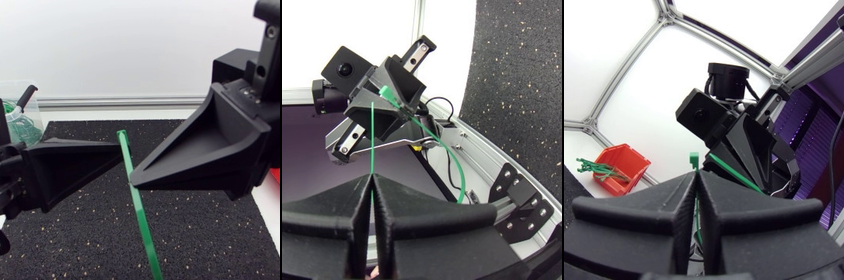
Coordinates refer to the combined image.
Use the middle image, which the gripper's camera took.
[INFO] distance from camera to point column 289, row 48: 19.7 in
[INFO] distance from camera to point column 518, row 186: 11.5 in
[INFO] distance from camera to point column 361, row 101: 5.4 in
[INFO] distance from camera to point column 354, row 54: 6.6 in
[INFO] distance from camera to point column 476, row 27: 16.0 in
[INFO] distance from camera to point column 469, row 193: 19.7 in
